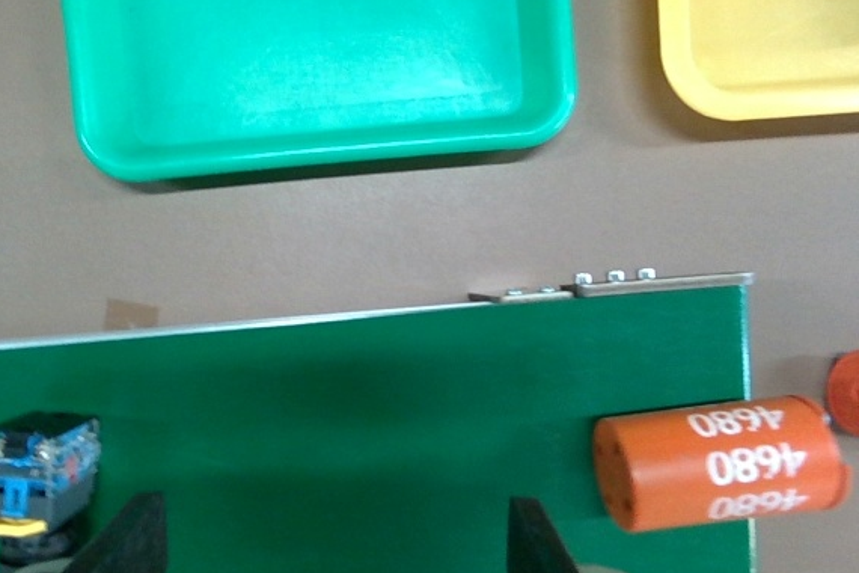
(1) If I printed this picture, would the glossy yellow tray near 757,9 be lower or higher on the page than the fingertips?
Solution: Higher
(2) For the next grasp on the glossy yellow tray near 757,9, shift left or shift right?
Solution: Right
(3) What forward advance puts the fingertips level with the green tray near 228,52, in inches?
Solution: 6.7 in
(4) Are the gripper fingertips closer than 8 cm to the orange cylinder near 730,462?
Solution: No
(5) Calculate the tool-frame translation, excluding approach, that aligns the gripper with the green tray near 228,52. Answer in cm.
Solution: Left: 7.0 cm and up: 17.5 cm
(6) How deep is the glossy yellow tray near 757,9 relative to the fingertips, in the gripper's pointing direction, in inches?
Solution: 6.6 in
